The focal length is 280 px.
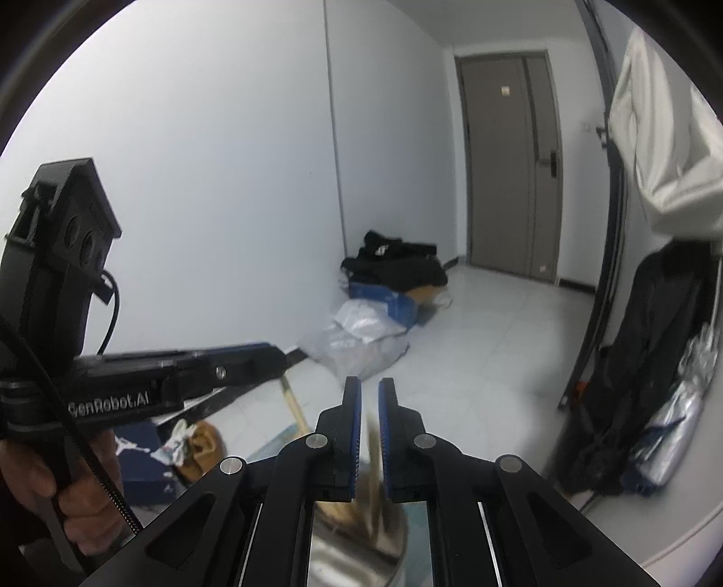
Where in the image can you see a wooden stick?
(293, 406)

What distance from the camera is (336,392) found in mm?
1096

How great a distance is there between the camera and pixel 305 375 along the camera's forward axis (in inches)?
47.63

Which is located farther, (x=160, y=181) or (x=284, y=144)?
(x=284, y=144)

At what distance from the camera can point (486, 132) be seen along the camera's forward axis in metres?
1.81

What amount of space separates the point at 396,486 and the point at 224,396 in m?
1.19

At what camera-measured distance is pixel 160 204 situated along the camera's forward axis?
684 millimetres

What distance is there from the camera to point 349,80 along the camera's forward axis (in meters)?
1.07

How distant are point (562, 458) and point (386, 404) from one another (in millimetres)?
467

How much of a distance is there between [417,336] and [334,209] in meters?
0.77

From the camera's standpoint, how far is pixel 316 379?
1.18m

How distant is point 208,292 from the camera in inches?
35.94

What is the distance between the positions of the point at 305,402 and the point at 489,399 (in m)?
0.72

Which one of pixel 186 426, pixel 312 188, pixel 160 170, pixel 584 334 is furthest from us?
pixel 584 334

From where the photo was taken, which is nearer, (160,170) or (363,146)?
(160,170)

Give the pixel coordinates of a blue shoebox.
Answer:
(140, 460)

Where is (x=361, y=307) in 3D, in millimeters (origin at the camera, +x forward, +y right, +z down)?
(1326, -39, -26)

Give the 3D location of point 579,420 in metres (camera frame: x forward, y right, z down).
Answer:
(0.318, 0.326, 0.167)

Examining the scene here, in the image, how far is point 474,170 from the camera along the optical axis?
2.05 m
